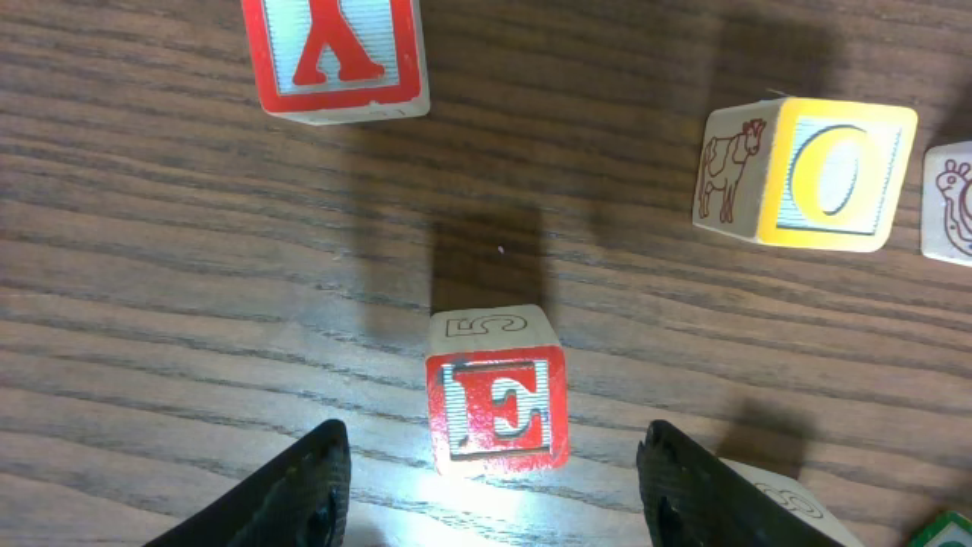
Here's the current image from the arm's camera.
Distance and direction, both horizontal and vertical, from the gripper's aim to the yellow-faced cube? 6.5 cm to the right / 5.0 cm up
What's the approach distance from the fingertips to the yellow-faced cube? 2.9 cm
